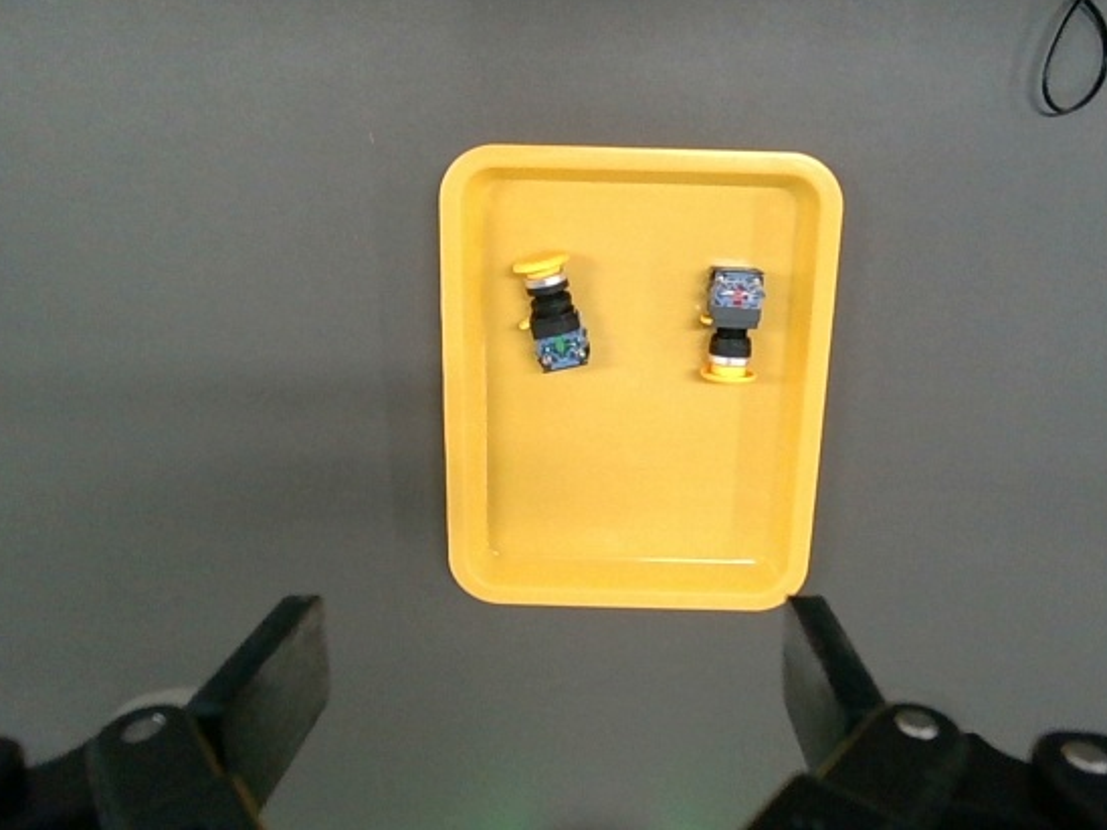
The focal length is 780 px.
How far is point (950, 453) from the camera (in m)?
0.578
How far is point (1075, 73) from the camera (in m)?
0.513
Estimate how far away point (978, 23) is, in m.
0.508
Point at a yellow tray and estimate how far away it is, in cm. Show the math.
Location: (623, 481)
Endpoints: (629, 604), (642, 150)
Size in pixels = √((642 - 629)² + (604 - 150)²) = 454 px
True size ≈ 33.2 cm
Depth = focal length · true size / size in pixels = 780 · 33.2 / 454 = 57.0 cm
